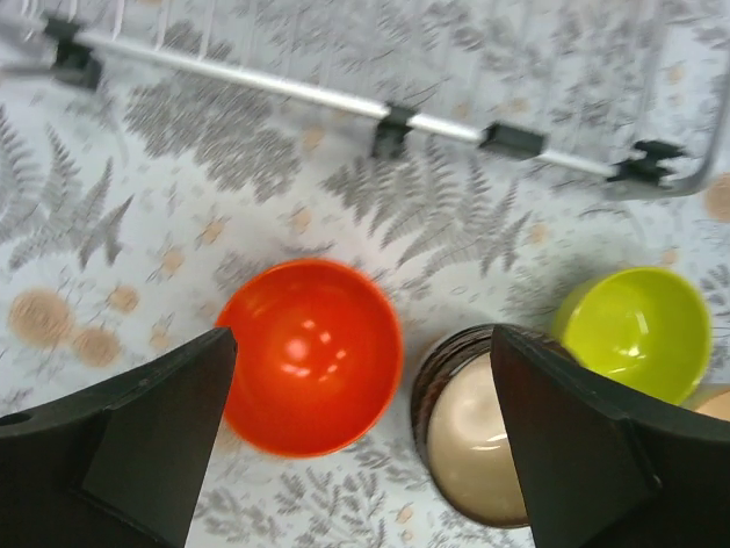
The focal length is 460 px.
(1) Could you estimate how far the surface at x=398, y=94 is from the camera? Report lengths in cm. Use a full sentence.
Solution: The distance from the camera to the surface at x=398, y=94 is 32.3 centimetres.
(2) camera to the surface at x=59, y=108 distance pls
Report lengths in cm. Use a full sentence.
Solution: The range from the camera to the surface at x=59, y=108 is 29.7 centimetres.
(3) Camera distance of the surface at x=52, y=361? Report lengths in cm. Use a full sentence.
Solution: In camera coordinates, the surface at x=52, y=361 has a depth of 31.5 centimetres.
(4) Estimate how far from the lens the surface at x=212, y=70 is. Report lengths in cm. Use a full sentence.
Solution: The camera is separated from the surface at x=212, y=70 by 24.2 centimetres.
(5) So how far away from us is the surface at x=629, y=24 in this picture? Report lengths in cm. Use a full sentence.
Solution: From where the picture was taken, the surface at x=629, y=24 is about 33.7 centimetres away.
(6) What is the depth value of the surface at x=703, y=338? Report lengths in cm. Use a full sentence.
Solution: The range from the camera to the surface at x=703, y=338 is 32.0 centimetres.
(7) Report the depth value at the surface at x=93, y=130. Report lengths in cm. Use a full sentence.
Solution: Measured from the camera, the surface at x=93, y=130 is 30.1 centimetres away.
